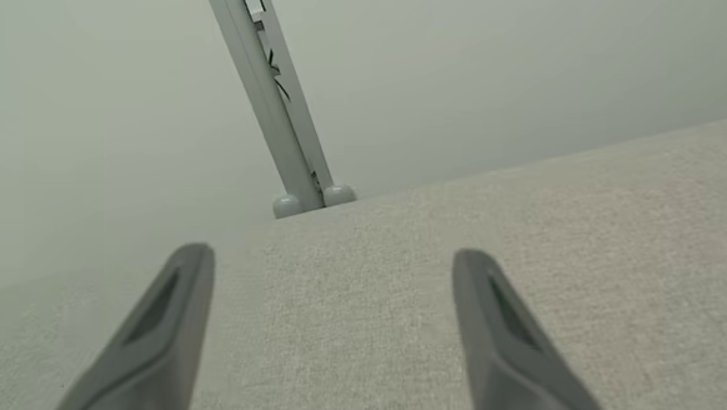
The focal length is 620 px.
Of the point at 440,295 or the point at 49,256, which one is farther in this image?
the point at 49,256

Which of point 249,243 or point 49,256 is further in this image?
point 49,256

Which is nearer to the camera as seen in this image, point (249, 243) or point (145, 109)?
point (249, 243)

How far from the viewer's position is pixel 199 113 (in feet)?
2.422

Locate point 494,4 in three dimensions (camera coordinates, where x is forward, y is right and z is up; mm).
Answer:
(649, 135, 209)

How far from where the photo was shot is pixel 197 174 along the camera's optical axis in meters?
0.780

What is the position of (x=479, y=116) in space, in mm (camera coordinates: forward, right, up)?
(713, 131, 102)

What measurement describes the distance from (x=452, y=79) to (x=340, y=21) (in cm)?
14.0

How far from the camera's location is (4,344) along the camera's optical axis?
412mm

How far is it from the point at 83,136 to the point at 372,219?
50.8cm

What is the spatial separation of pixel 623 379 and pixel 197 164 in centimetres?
63.1

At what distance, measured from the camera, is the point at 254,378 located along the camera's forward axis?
11.81 inches

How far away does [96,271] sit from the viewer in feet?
1.591

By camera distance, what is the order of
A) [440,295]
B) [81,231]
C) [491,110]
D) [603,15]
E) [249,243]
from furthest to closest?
[81,231], [491,110], [603,15], [249,243], [440,295]

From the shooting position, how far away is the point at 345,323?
319mm

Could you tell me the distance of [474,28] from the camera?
663mm

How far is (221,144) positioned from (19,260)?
389mm

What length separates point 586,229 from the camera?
1.107ft

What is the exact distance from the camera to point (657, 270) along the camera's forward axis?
0.291 metres

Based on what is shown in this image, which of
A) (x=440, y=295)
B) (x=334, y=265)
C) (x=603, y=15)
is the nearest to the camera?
(x=440, y=295)

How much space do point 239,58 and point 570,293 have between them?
20.49 inches

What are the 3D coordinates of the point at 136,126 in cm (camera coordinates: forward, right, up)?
(75.3, -28.3, 9.8)

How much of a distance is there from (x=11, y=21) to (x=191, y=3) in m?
0.222
